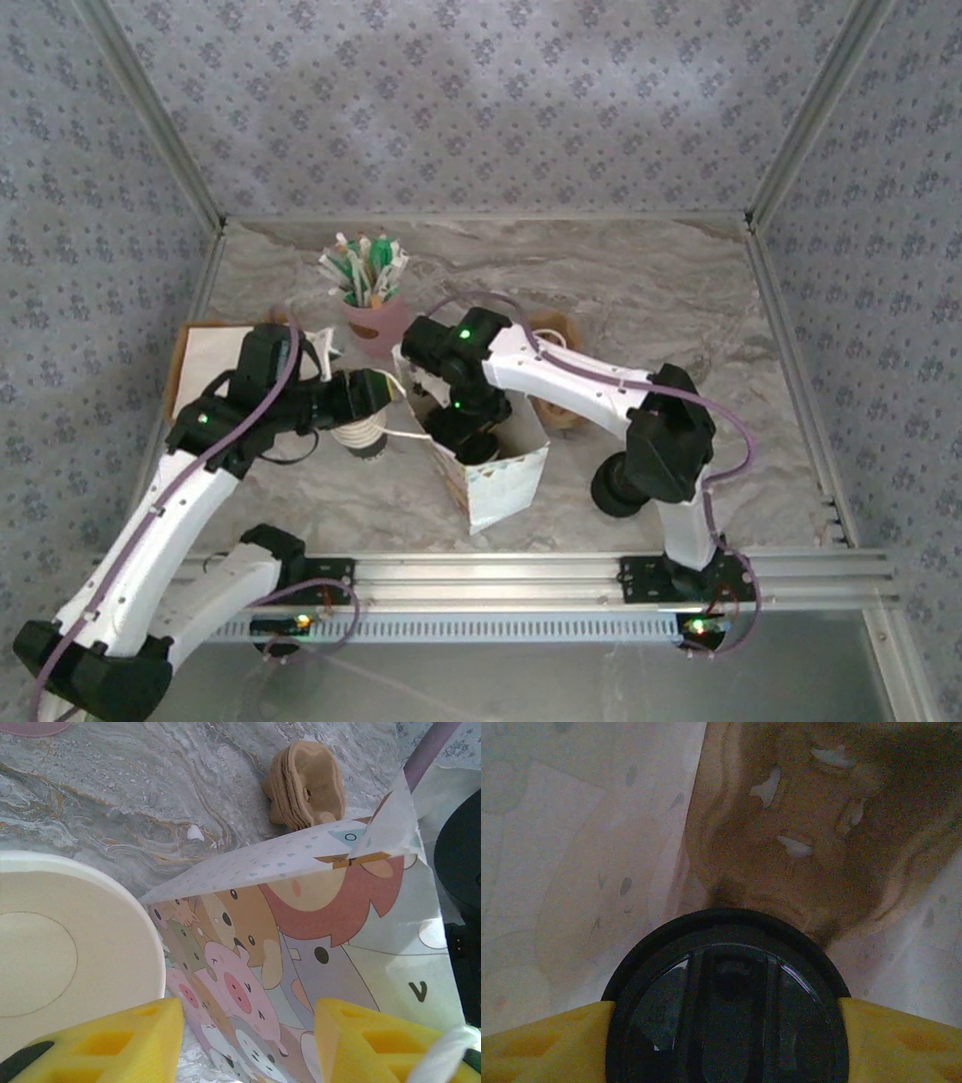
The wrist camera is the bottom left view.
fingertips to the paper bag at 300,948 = 3.7 centimeters
